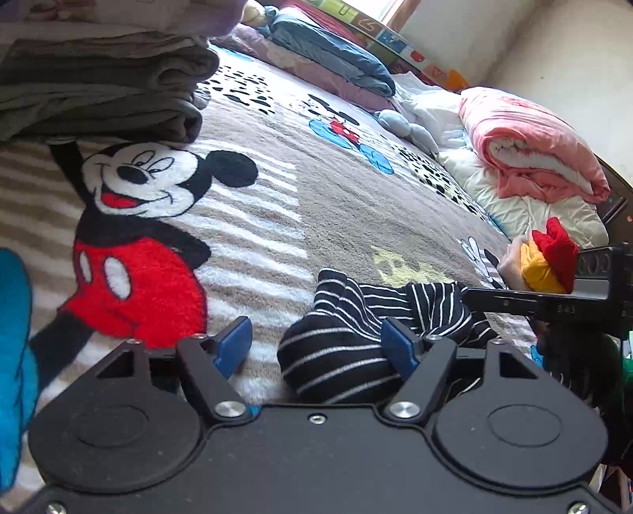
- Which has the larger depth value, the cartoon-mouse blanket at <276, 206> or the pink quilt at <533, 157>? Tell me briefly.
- The pink quilt.
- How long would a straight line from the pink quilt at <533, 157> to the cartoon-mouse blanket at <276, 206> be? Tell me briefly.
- Around 35.3 inches, point to point.
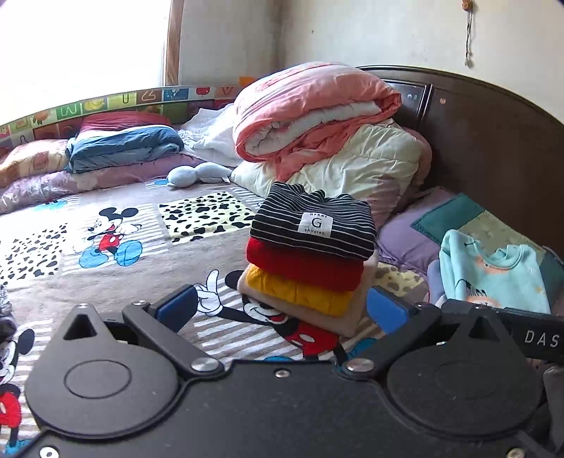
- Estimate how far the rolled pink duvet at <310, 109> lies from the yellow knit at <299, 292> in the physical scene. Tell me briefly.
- 23.7 inches
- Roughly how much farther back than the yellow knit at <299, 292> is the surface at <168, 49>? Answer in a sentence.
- The surface at <168, 49> is 31.3 inches farther back.
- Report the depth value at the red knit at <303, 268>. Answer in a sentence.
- Its depth is about 15.7 inches.
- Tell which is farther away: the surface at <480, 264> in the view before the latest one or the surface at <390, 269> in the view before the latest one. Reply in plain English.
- The surface at <480, 264> in the view before the latest one, I'd say.
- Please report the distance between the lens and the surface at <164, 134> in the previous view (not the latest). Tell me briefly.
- About 9.7 inches.
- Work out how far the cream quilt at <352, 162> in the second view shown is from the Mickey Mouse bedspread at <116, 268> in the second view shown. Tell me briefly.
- 27.7 inches or so.
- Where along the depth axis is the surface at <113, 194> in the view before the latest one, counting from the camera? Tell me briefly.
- Roughly 6.7 inches.
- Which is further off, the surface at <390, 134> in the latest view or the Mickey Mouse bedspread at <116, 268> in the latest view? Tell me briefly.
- the surface at <390, 134> in the latest view
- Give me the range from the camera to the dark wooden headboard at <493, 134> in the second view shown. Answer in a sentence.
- It's about 24.4 inches away.
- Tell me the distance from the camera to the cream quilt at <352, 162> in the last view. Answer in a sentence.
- I'd say 29.5 inches.
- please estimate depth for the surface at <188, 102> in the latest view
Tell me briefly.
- Close to 56.2 inches.
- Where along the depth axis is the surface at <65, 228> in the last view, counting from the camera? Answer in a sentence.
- The camera is 25.0 inches from the surface at <65, 228> in the last view.
